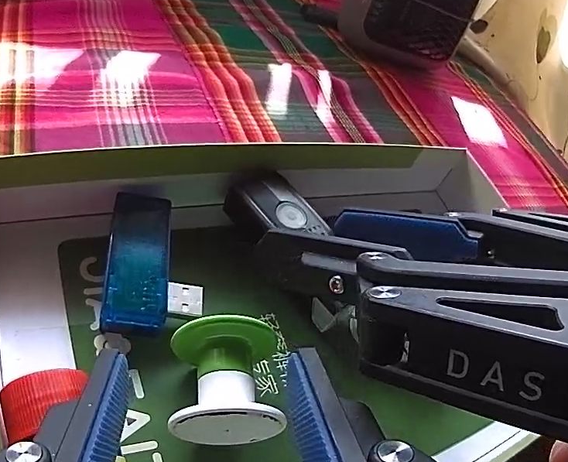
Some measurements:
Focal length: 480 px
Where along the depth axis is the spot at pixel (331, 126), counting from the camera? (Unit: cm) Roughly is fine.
about 29 cm

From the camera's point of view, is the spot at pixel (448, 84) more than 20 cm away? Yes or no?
yes

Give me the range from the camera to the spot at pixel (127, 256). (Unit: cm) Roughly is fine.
about 16 cm

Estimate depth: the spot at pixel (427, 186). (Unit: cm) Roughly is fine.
about 26 cm

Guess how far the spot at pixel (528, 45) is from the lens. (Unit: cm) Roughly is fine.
about 56 cm

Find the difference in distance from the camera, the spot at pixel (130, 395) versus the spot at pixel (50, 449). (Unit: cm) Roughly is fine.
about 7 cm

